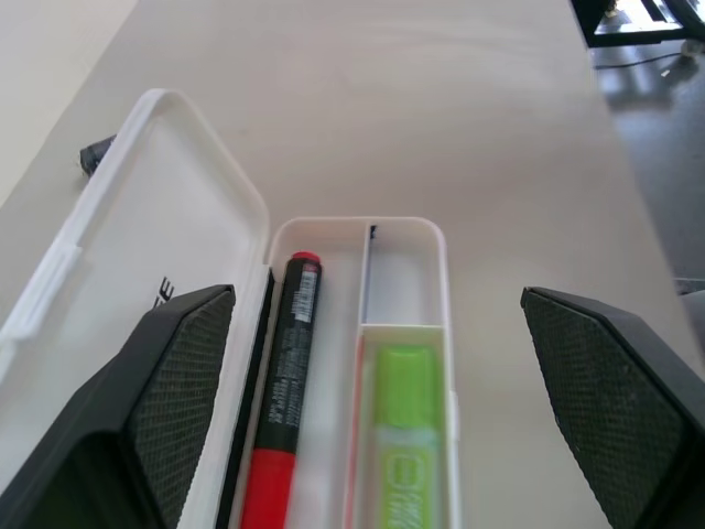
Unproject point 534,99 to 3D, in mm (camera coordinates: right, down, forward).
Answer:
(115, -105, 273)

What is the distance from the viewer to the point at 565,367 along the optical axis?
8.4cm

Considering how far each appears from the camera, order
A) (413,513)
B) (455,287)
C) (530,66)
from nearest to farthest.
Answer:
(413,513), (455,287), (530,66)

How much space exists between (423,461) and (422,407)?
0.020m

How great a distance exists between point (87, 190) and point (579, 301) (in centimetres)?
13.2

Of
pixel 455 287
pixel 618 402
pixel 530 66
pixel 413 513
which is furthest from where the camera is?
pixel 530 66

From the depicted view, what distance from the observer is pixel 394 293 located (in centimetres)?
20.5

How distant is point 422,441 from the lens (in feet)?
0.548

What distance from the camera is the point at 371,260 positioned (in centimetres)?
21.6

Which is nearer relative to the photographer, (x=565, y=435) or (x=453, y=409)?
(x=565, y=435)

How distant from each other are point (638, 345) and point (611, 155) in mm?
210

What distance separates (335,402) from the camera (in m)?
0.181

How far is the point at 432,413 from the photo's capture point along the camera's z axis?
172 millimetres

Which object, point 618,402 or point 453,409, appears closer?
point 618,402

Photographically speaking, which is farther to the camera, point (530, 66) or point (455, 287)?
point (530, 66)

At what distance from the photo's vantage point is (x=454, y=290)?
202 millimetres

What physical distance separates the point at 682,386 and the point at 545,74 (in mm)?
279

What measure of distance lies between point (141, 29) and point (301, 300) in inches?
13.23

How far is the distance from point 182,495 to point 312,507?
10.4cm

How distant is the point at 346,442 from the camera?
0.172 metres

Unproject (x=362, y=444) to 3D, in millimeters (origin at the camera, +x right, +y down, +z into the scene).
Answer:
(4, 70, 170)

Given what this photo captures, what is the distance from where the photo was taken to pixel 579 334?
3.14 inches

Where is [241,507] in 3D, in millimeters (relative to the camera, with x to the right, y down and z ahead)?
(-42, 91, 162)
